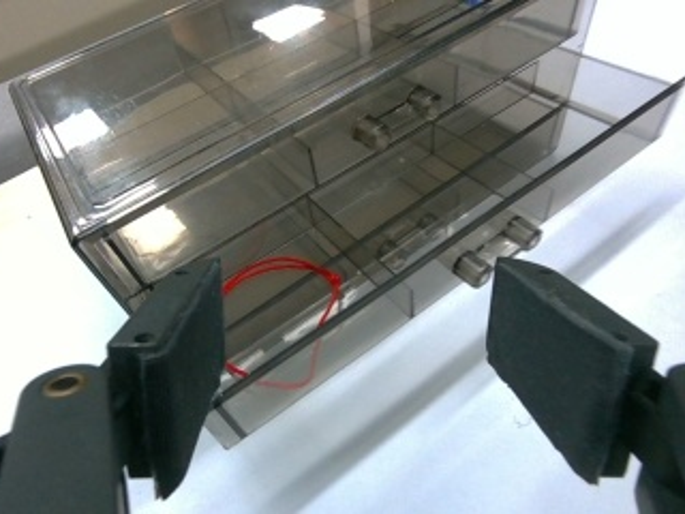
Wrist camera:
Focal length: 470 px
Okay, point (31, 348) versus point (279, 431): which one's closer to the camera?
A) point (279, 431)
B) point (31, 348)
A
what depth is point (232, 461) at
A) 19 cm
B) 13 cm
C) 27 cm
A
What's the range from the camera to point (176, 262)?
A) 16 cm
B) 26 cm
A
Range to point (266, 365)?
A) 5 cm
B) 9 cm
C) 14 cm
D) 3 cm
C
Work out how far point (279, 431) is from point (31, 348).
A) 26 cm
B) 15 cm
B
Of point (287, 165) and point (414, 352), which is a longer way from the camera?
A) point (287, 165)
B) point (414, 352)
B
